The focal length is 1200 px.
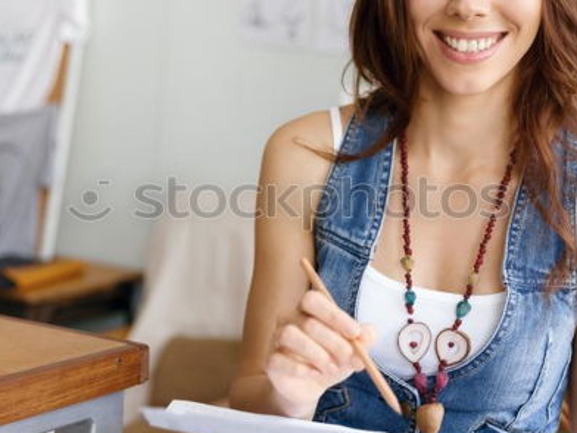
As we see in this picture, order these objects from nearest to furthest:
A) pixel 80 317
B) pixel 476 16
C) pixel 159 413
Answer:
1. pixel 159 413
2. pixel 476 16
3. pixel 80 317

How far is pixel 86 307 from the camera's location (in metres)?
3.49

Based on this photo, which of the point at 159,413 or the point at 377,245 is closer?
the point at 159,413

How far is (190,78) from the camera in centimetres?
360

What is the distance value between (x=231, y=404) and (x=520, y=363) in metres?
0.37

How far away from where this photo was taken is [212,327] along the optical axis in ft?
10.3

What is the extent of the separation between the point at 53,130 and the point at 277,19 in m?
0.88

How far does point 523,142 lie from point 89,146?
8.04 ft

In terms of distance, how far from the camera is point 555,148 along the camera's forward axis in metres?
1.58

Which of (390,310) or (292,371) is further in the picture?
(390,310)

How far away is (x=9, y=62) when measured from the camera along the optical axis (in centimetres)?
393

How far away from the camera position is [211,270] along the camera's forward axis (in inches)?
125

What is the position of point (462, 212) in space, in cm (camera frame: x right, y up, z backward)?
(23, 0, -159)

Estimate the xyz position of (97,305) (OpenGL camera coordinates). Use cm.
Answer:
(-56, -26, -354)

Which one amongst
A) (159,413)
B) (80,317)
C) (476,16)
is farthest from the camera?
(80,317)

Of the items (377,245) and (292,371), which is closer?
(292,371)

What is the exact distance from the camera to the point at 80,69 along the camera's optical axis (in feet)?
12.6

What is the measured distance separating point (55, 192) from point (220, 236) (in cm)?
85

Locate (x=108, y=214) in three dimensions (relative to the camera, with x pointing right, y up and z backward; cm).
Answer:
(-58, 1, -382)

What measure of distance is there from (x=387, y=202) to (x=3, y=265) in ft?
7.33

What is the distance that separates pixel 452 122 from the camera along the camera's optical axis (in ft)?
5.32

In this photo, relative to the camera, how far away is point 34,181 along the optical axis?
12.5 feet

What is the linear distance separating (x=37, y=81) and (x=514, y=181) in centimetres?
257
